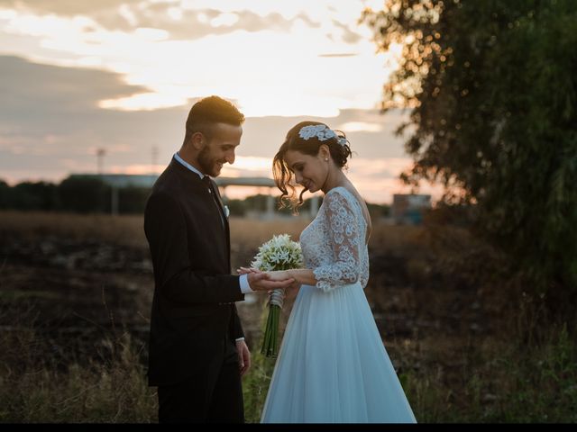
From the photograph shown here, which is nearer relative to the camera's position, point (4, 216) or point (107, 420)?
point (107, 420)

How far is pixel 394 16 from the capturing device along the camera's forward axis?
37.5ft

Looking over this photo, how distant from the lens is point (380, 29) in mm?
11469

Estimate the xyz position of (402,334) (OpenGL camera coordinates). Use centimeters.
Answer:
(195, -202, -1223)

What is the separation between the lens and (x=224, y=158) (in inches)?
158

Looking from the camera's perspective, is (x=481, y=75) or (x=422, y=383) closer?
(x=422, y=383)

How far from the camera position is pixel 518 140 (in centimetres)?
988

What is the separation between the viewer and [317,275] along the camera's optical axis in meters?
4.07

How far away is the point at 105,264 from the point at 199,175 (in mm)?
21476

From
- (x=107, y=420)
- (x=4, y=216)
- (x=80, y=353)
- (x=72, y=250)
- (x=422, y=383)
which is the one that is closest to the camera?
(x=107, y=420)

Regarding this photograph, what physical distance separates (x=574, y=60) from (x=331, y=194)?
703 centimetres

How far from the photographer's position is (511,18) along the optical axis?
10352 mm

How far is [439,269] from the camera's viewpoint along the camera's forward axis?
12305 mm

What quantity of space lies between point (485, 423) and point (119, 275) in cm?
1627

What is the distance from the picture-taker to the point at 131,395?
19.5 ft

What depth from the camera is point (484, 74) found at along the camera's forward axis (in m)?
10.3

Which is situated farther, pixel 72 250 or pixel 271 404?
pixel 72 250

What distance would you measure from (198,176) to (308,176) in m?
0.68

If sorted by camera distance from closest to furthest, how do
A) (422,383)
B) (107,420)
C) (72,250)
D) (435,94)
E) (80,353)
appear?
(107,420) → (422,383) → (80,353) → (435,94) → (72,250)

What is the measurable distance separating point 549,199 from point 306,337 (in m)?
6.26

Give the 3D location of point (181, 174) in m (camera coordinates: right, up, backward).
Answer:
(-0.58, 0.23, -3.92)

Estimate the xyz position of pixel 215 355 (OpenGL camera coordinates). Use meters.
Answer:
(-0.40, -0.77, -3.96)

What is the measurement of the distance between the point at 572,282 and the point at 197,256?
24.7 feet
